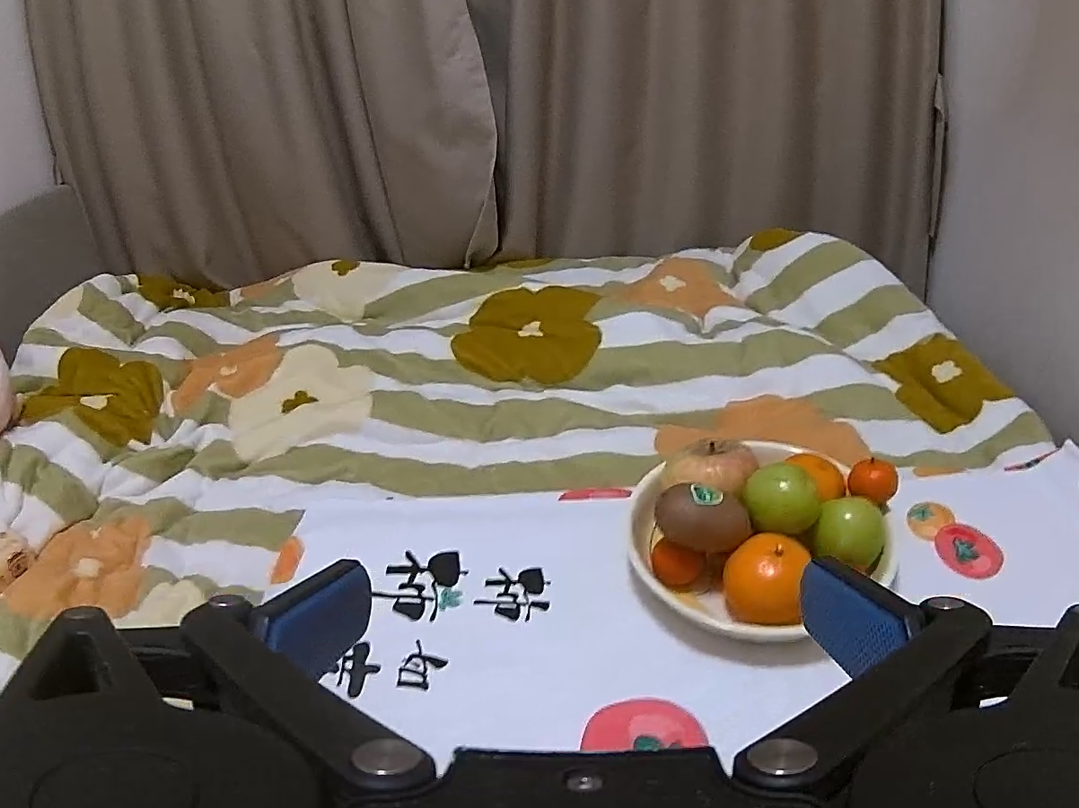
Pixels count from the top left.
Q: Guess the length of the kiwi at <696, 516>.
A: approx. 6.5 cm
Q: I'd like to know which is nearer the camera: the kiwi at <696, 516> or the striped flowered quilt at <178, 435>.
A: the kiwi
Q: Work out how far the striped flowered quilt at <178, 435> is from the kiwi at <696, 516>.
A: approx. 88.0 cm
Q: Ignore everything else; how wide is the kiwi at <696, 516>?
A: approx. 4.0 cm
